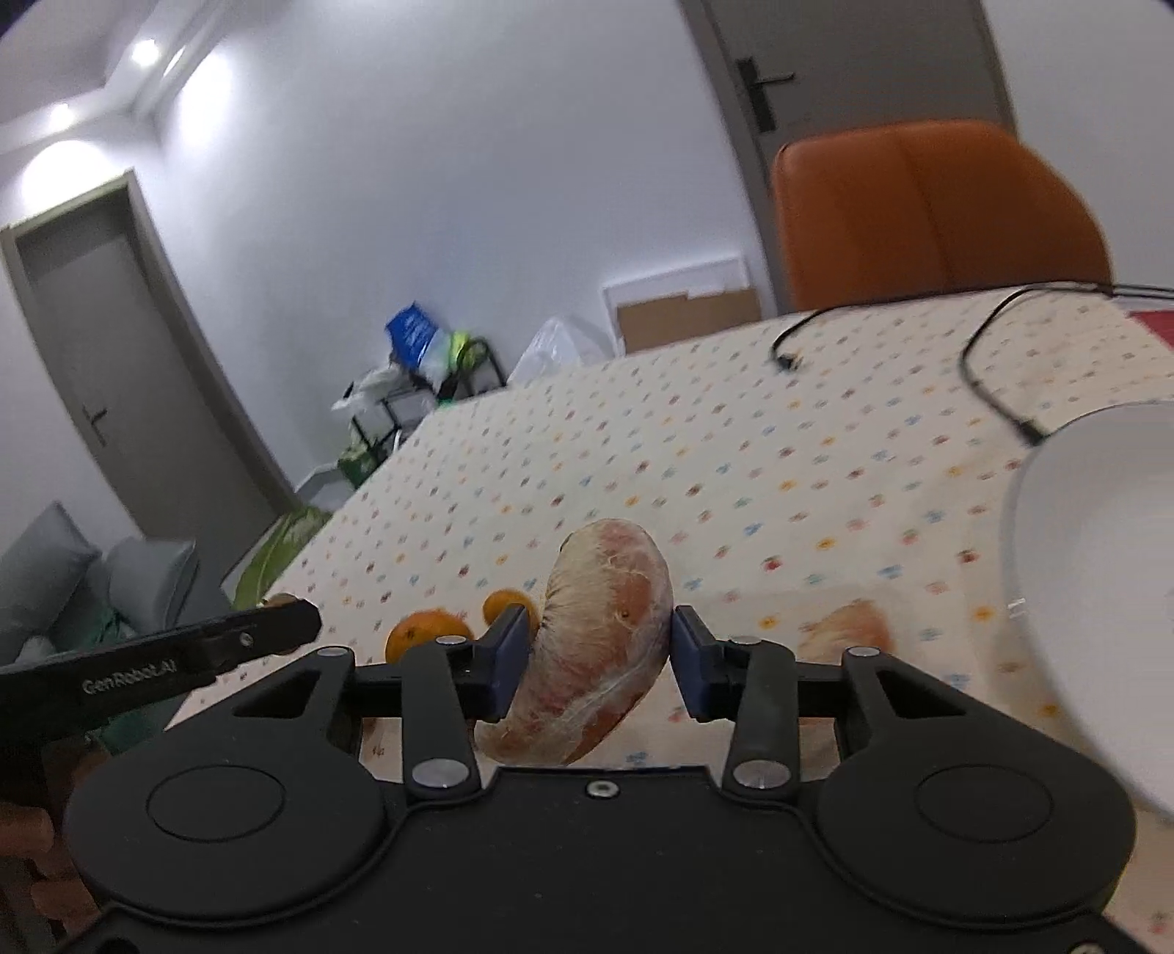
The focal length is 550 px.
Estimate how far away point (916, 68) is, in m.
0.98
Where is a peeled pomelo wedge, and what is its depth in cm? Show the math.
Pixel: (595, 646)
Edge pixels: (538, 630), (653, 683)
Apparent span = sqrt((653 - 538)^2 + (683 - 630)^2) = 127 px
Actual span ≈ 2.9 cm
Distance = focal length * actual span / apparent span = 550 * 2.9 / 127 = 12.6 cm
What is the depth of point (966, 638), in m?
0.16
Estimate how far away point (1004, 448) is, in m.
0.23
